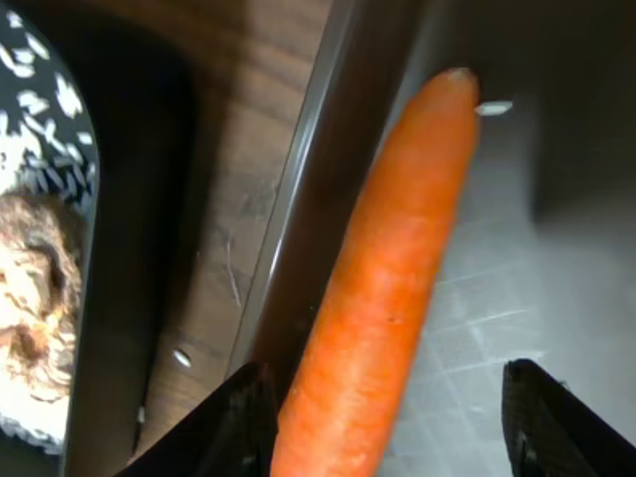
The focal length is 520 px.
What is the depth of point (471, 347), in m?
0.128
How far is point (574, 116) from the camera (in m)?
0.104
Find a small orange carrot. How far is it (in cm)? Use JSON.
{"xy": [339, 411], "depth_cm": 10.8}
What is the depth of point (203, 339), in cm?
15.3
